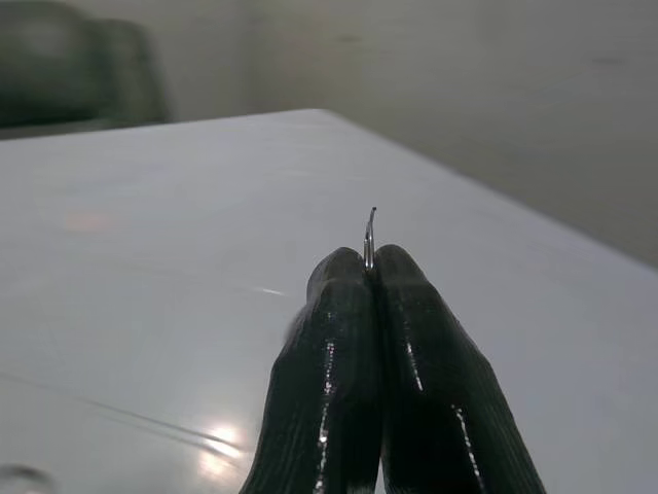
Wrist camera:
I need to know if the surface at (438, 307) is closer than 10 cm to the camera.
Yes.
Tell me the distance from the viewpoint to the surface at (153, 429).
About 20.4 cm.
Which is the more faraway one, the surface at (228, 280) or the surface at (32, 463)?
The surface at (228, 280).
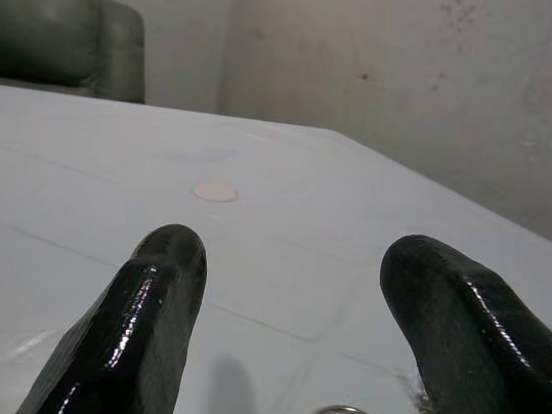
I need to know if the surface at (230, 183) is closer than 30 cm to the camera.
No.
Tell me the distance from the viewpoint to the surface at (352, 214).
About 45.7 cm.
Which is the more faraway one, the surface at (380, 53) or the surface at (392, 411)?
The surface at (380, 53).
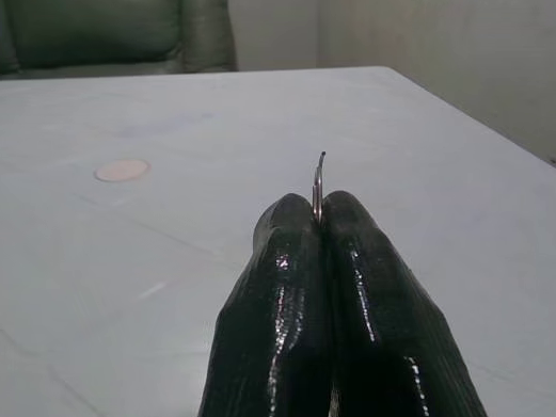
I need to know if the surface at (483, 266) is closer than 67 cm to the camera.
Yes.
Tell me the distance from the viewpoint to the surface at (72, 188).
About 37.4 cm.
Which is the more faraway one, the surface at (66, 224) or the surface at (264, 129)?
The surface at (264, 129).
